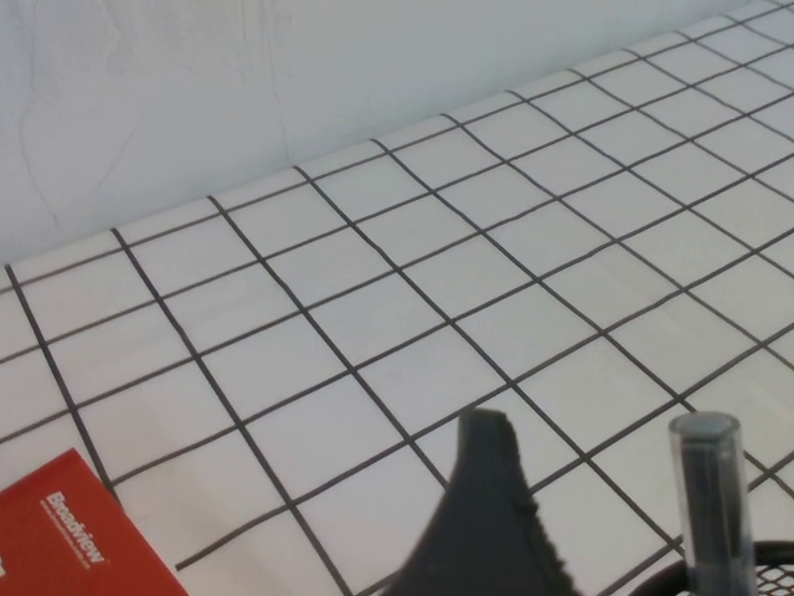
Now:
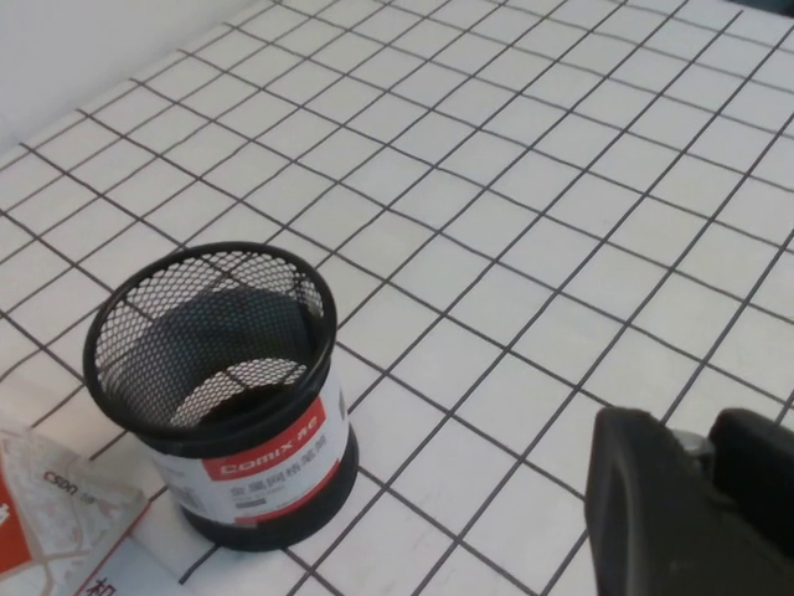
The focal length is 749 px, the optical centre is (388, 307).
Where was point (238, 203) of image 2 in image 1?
[601, 339]
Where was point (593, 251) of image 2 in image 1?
out of view
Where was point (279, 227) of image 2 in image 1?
[671, 400]
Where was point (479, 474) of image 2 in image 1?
out of view
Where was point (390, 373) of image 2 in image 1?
out of view
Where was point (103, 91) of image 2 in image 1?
[410, 128]
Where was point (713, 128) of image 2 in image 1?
out of view
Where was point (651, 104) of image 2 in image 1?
out of view
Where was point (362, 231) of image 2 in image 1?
out of view
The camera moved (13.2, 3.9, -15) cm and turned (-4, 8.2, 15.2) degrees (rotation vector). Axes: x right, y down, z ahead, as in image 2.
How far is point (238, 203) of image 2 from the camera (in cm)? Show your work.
In image 1: (601, 339)
Lens distortion: small
Corrected for the turn = (601, 339) rotated by (4, -8.2, -15.2) degrees = (484, 246)
Parallax in x = 484 - 238 = 246 px
Pixels from centre = 484 - 388 = 96 px
Depth = (focal length · move right - pixels from centre · move ahead) / parallax = (749 · 13.2 - 96 · (-15)) / 246 = (9886.8 - (-1440)) / 246 = 11326.8 / 246 = 46.0 cm
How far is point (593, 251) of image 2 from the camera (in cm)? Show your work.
In image 1: out of view, so can't triangulate
Estimated depth ≈ 41.4 cm
